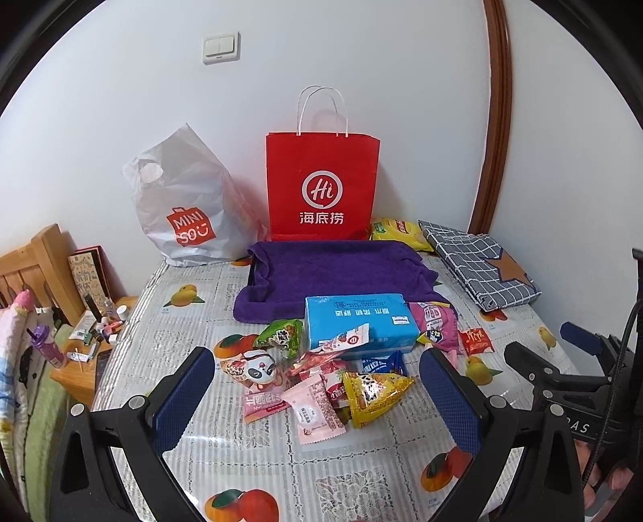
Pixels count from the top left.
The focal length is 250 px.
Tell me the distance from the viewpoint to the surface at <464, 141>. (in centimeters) 56 cm.
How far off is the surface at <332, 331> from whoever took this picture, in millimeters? 313 mm.
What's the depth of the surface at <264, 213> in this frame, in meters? 0.61 m.
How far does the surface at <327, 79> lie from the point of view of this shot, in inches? 17 in.
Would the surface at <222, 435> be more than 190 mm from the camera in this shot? Yes.
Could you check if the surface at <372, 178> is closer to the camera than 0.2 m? No.
